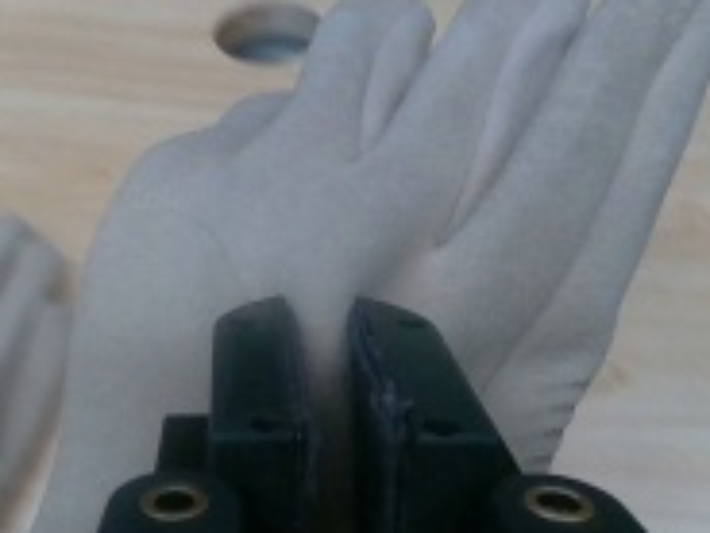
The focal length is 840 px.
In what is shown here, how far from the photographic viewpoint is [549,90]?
16.5 centimetres

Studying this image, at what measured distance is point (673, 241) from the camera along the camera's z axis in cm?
30.2

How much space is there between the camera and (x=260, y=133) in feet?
0.557

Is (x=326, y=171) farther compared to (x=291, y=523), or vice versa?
(x=326, y=171)

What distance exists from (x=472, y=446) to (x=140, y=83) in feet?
1.026

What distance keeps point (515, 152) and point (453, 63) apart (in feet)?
0.088

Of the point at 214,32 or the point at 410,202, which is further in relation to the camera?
the point at 214,32

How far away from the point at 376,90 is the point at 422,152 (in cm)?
2.6

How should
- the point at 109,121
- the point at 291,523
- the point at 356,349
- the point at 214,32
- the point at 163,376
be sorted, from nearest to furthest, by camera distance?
1. the point at 291,523
2. the point at 356,349
3. the point at 163,376
4. the point at 109,121
5. the point at 214,32

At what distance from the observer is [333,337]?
0.395 feet

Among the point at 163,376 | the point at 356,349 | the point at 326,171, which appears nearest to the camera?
the point at 356,349

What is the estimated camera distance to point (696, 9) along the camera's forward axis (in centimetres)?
16.8

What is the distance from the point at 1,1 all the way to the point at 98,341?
319 millimetres

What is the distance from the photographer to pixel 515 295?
133 mm

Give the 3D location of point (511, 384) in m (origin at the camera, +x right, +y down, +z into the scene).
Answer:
(0.023, 0.018, 0.130)

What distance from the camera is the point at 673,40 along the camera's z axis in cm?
16.6

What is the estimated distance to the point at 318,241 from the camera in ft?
0.449

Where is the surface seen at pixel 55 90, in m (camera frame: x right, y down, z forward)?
(-0.129, -0.076, 0.353)

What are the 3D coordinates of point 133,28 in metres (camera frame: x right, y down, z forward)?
(-0.103, -0.109, 0.384)

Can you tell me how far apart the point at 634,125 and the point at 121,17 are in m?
0.297

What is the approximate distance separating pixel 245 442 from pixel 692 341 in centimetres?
22.7

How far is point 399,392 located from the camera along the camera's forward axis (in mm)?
84

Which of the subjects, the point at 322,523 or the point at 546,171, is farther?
the point at 546,171
